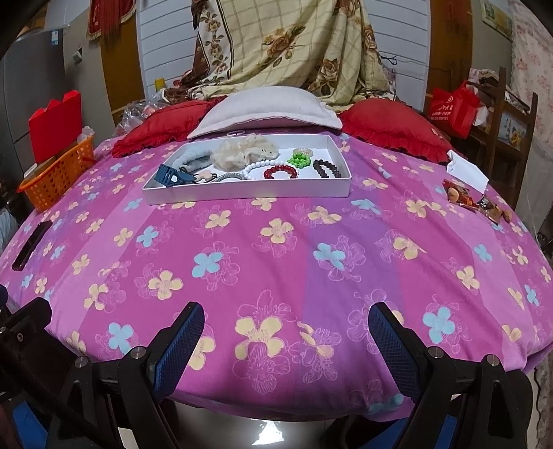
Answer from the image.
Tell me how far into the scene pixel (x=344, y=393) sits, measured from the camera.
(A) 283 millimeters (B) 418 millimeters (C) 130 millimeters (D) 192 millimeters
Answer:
(C) 130 millimeters
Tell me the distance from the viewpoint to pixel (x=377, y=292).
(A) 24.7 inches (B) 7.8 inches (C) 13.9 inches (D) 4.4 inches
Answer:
(B) 7.8 inches
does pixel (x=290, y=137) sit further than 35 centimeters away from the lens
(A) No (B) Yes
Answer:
(B) Yes
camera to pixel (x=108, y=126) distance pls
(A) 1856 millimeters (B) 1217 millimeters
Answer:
(B) 1217 millimeters
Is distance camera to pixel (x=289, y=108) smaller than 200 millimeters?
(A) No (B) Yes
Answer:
(A) No
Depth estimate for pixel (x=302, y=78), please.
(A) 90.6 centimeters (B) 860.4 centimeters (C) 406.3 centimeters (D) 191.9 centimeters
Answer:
(A) 90.6 centimeters
